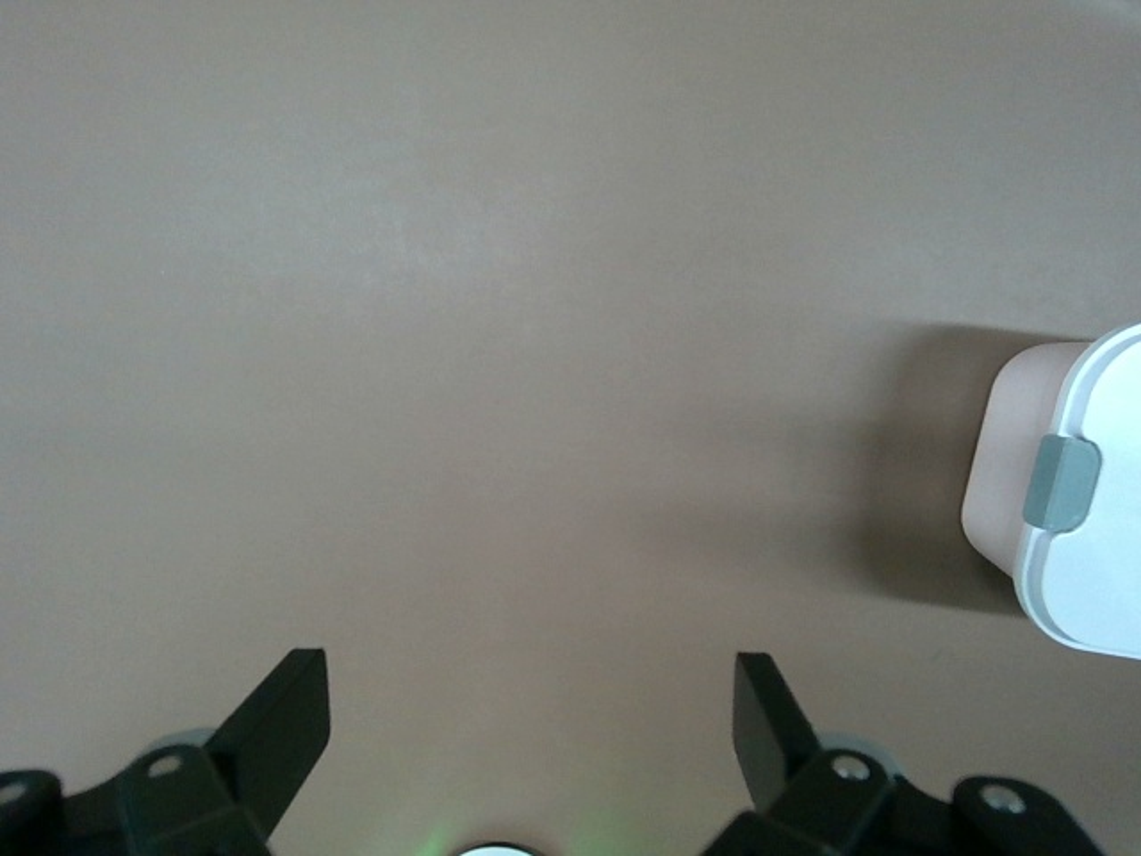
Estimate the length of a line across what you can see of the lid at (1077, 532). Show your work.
Actual size ≈ 20.0 cm
Opposite edges: (1077, 361), (1077, 646)
Size in pixels = 646 - 361 = 285 px
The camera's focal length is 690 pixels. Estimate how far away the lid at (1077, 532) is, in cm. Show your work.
Depth = focal length × actual size / size in pixels = 690 × 20.0 / 285 = 48.4 cm
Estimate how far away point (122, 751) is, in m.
0.695
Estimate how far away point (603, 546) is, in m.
0.644
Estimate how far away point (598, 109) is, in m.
0.583
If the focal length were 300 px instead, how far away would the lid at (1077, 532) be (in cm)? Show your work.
Depth = focal length × actual size / size in pixels = 300 × 20.0 / 285 = 21.1 cm
